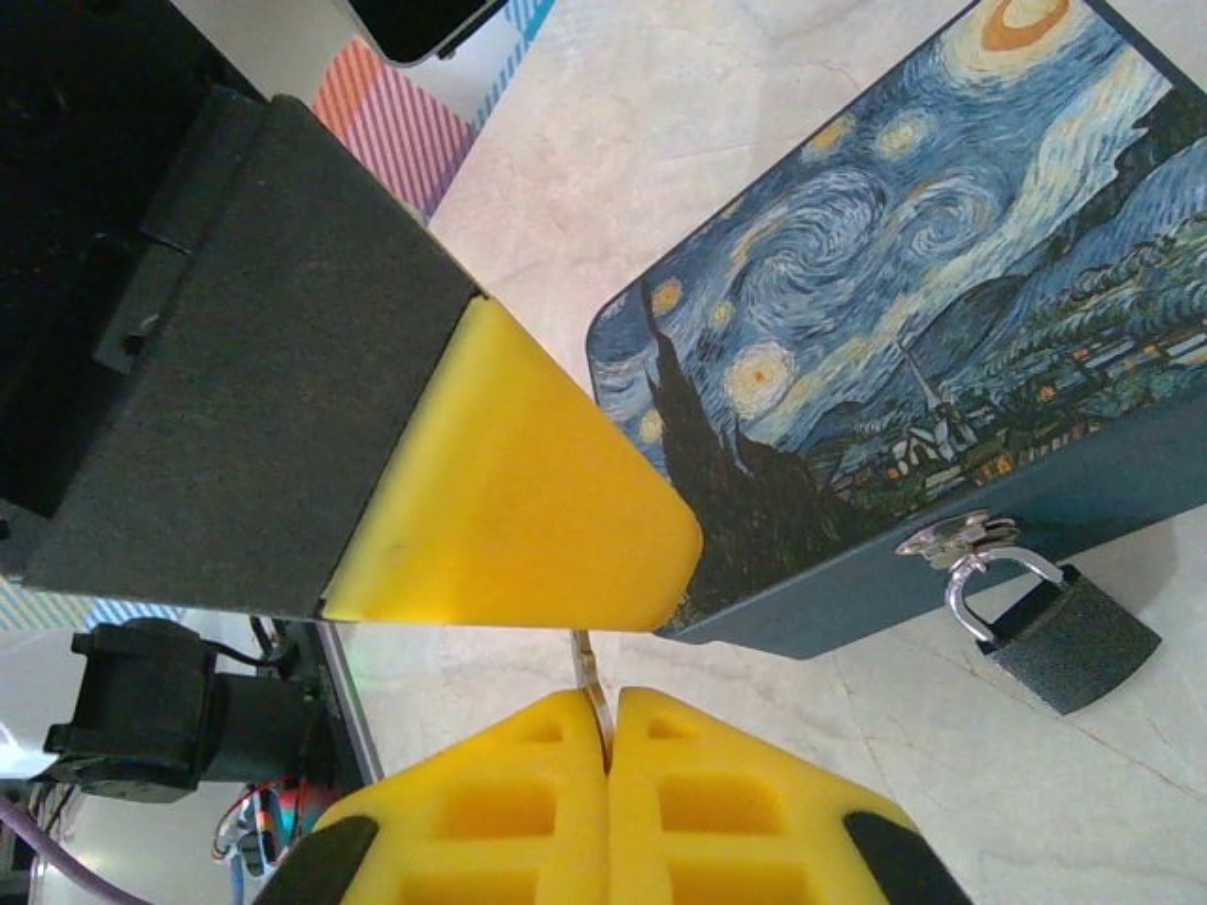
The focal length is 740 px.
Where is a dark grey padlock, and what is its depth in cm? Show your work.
Pixel: (1066, 640)
Opposite edges: (962, 558), (1120, 683)
Size in the image = √((1120 - 962)² + (683 - 558)²) = 201 px
Real size ≈ 5.2 cm
Distance = focal length × real size / size in the image = 740 × 5.2 / 201 = 19.1 cm
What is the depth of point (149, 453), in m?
0.075
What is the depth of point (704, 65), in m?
0.408
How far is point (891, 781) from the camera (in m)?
0.224
